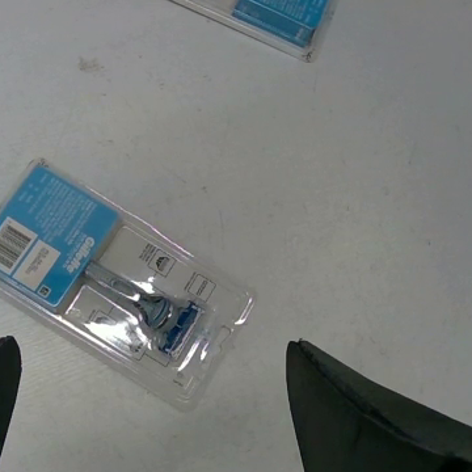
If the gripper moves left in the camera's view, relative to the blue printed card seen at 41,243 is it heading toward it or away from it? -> toward it
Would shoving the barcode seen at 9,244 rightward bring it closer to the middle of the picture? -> yes
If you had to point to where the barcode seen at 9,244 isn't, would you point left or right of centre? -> right
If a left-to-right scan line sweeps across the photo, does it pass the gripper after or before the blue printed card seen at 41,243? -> after
